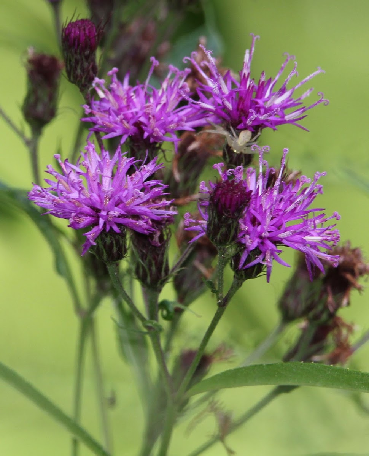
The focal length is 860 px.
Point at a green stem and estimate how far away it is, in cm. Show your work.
Location: (207, 336)
Opposite edges: (177, 397), (237, 279)
Apparent size = sqrt((237 - 177)^2 + (397 - 279)^2) = 132 px
Real size ≈ 2.1 cm
Distance = focal length * real size / apparent size = 860 * 2.1 / 132 = 13.7 cm
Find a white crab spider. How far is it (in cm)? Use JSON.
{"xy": [236, 140], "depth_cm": 14.3}
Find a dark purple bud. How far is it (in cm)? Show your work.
Location: (193, 266)
Opposite edges: (182, 311), (194, 216)
Apparent size = sqrt((194 - 182)^2 + (311 - 216)^2) = 96 px
Real size ≈ 1.8 cm
Distance = focal length * real size / apparent size = 860 * 1.8 / 96 = 16.1 cm
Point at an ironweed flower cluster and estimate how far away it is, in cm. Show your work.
Location: (104, 194)
Opposite edges: (32, 189), (169, 201)
Apparent size = sqrt((169 - 32)^2 + (201 - 189)^2) = 138 px
Real size ≈ 2.1 cm
Distance = focal length * real size / apparent size = 860 * 2.1 / 138 = 13.1 cm
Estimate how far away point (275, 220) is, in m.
0.131
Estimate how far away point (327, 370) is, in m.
0.127
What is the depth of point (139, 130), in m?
0.148
